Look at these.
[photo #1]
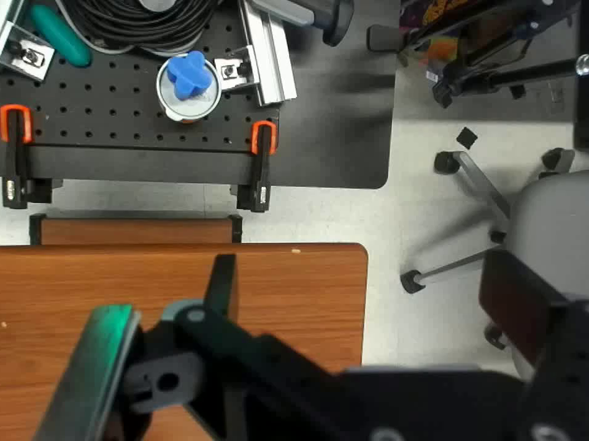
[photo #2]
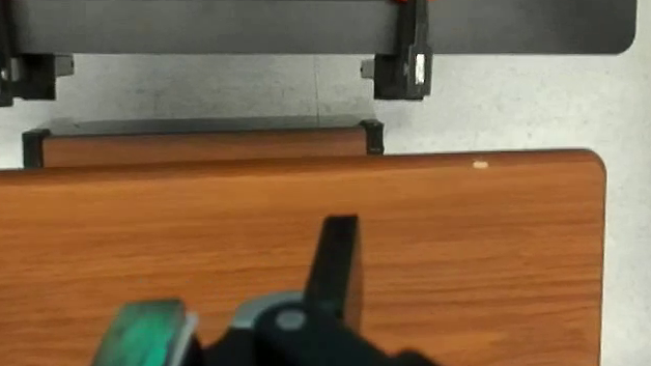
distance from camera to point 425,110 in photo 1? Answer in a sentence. I'd estimate 1341 millimeters.
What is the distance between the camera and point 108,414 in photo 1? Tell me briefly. About 82 millimeters.
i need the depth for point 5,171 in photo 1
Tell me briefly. 451 millimeters, roughly.
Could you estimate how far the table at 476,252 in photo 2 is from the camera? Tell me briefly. Looks like 519 millimeters.
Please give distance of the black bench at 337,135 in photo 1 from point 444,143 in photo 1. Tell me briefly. About 900 millimeters apart.
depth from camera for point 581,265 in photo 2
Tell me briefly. About 528 millimeters.
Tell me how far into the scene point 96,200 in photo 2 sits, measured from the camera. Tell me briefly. 490 millimeters or so.
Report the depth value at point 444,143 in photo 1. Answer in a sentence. It's roughly 1371 millimeters from the lens.
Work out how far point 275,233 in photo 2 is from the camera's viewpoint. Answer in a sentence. It's about 503 millimeters away.
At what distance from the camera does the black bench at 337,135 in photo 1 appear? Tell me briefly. Somewhere near 574 millimeters.
